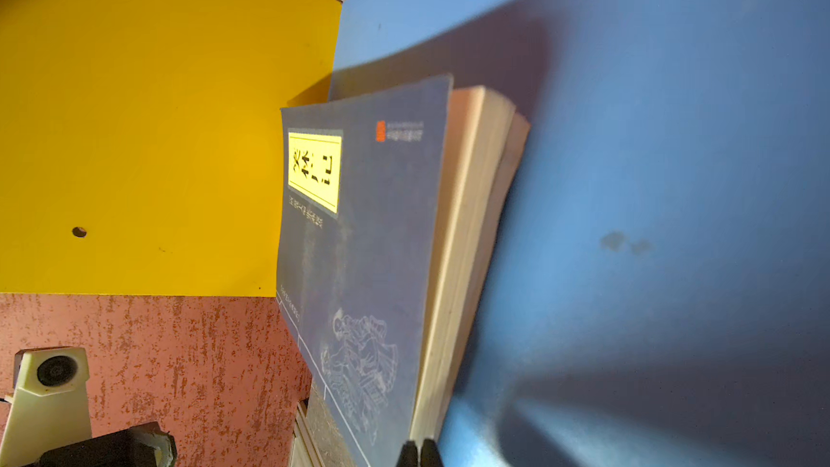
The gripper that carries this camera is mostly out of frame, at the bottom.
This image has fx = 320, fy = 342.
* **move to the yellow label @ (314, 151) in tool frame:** 1.9 inches left, then 2.6 inches up, then 4.6 inches forward
